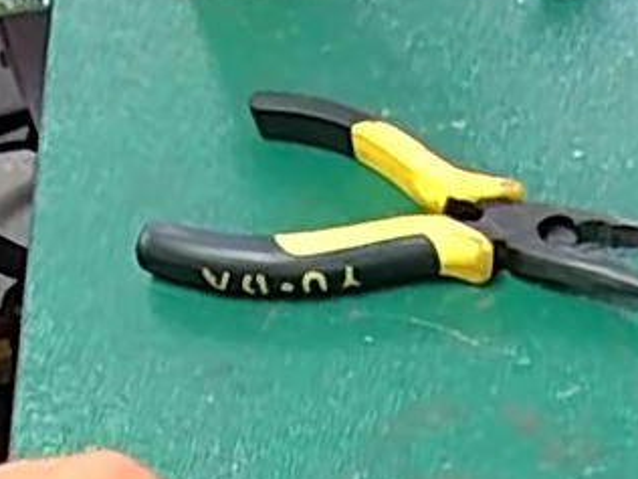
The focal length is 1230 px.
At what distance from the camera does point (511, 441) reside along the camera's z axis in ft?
0.977

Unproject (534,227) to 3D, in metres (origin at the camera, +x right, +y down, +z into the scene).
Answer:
(0.060, -0.003, 0.339)

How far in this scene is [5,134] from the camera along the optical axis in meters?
1.707

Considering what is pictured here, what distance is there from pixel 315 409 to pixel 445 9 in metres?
0.197

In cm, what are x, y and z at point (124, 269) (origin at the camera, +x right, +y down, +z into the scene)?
(-5.5, 0.9, 35.9)

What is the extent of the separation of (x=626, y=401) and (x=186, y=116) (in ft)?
0.626

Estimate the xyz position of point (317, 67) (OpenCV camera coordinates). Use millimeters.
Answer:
(0, -62, 445)

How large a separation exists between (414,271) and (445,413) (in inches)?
1.96

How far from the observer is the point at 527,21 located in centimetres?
44.3

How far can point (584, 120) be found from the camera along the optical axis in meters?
0.397

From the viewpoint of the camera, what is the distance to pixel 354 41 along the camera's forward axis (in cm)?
44.8

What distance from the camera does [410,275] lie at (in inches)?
13.45

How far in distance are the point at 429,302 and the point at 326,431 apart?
0.164ft

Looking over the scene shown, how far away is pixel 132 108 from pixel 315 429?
0.543 ft

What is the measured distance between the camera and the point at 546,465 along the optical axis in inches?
11.49

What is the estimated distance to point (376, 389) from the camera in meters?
0.315

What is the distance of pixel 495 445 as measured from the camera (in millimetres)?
297
